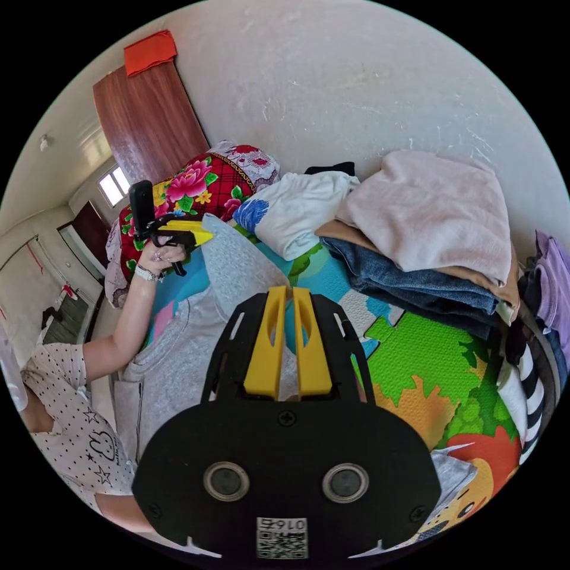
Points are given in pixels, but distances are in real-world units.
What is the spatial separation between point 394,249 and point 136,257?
0.844 metres

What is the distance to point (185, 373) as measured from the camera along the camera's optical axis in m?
0.265

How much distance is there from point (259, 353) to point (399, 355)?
22.2cm

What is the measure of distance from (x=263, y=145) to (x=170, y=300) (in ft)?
2.816

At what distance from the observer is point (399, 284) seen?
0.193 metres

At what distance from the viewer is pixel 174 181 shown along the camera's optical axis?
681 millimetres

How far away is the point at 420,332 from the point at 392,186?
10.22 inches

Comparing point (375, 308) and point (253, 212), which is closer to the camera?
point (375, 308)

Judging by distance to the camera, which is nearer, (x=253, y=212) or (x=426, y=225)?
(x=426, y=225)

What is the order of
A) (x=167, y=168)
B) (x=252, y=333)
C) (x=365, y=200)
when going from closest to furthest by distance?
(x=252, y=333), (x=365, y=200), (x=167, y=168)

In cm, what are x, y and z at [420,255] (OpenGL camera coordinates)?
(15.8, 4.2, -15.9)

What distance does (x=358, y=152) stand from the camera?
411mm

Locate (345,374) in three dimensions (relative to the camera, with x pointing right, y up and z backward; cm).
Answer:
(2.4, -3.5, -6.2)

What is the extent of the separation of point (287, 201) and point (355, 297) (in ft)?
1.071

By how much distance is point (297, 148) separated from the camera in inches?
22.37

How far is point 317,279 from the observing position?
1.105 ft

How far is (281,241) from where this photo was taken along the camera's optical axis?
0.376 metres

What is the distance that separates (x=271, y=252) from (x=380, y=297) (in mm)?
292

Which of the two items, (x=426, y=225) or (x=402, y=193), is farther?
(x=402, y=193)

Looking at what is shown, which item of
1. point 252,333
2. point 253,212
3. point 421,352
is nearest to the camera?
point 252,333

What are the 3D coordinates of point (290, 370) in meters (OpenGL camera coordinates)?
(0.006, -0.114, -0.223)

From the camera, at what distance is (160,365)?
0.292 meters

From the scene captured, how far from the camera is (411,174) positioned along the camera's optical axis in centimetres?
23.8
